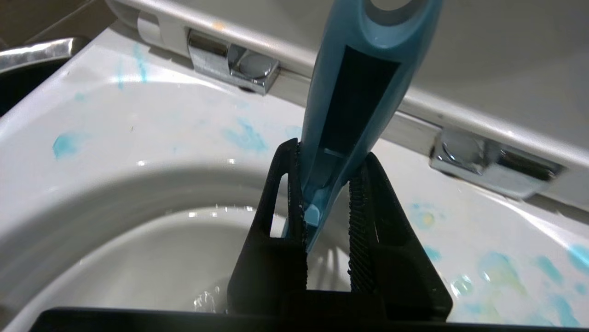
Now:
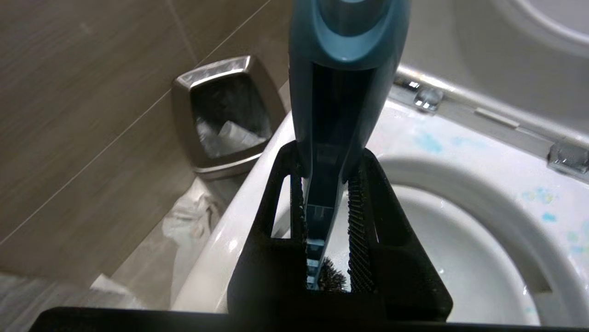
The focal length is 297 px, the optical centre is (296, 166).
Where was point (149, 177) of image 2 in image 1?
out of view
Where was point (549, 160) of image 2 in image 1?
[432, 157]
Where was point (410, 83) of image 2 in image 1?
[214, 41]
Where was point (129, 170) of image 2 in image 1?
out of view
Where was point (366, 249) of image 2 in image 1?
on the gripper
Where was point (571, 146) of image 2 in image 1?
[457, 133]
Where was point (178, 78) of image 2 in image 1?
out of view
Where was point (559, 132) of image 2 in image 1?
[435, 108]
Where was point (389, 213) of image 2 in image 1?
on the gripper
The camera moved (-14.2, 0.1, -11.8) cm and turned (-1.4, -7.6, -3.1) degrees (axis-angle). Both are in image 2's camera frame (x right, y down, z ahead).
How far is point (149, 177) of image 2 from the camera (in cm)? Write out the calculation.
Match in image 1: out of view, so can't triangulate
Estimated depth: about 61.2 cm
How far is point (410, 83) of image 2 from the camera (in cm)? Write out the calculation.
Match in image 1: (214, 41)
Lens distortion: small
With the camera's turn undone = (214, 41) rotated by (1.4, 7.6, 3.1) degrees = (261, 33)
Parallax in x = 261 - 410 = -149 px
Pixels from centre = 261 - 296 = -35 px
Depth = (focal length * move right - pixels from centre * move ahead) / parallax = (297 * (-14.2) - (-35) * (-11.8)) / (-149) = (-4217.4 - 413) / (-149) = -4630.4 / (-149) = 31.1 cm
